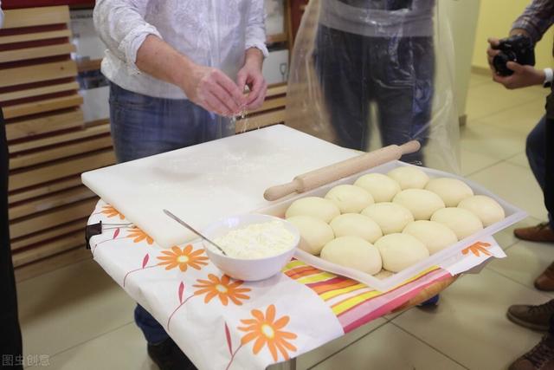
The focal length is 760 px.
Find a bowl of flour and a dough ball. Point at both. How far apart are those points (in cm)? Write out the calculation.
Bowl of flour: pixel (252, 245), depth ≈ 143.8 cm
Dough ball: pixel (353, 254), depth ≈ 146.6 cm
Difference in the image plane ≈ 19.6 cm
Depth difference = 146.6 - 143.8 = 2.8 cm
Distance = √(difference in the image plane² + depth difference²) = √(19.6² + 2.8²) = 19.8 cm
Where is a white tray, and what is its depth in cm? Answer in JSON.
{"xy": [415, 268], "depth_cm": 144.1}
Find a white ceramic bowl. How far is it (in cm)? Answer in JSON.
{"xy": [248, 264], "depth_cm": 138.1}
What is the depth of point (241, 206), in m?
1.717
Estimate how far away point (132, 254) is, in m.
1.537
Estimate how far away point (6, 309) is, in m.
1.973
